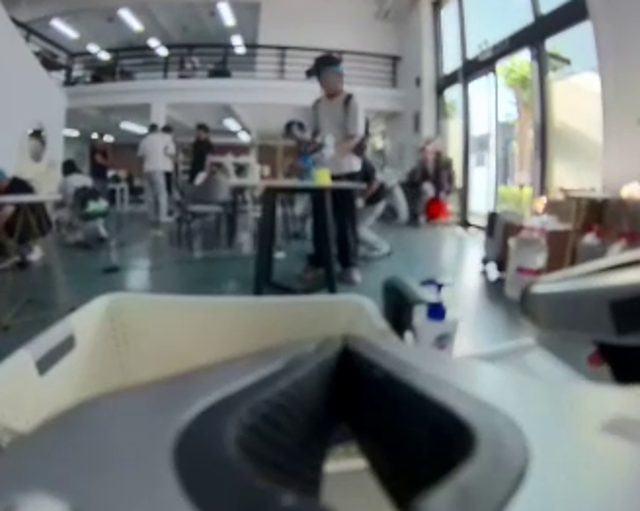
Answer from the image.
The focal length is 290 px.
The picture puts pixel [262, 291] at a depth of 1.62 metres.
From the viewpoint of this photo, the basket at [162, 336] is 0.39 metres away.
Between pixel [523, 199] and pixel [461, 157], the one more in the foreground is pixel [523, 199].
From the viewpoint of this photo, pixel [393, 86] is 5.56 metres away.
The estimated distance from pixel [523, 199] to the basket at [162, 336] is 3.81 metres.
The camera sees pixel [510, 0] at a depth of 2.41 metres.
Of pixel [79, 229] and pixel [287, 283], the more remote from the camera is pixel [79, 229].
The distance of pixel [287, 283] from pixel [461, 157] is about 3.60 metres.
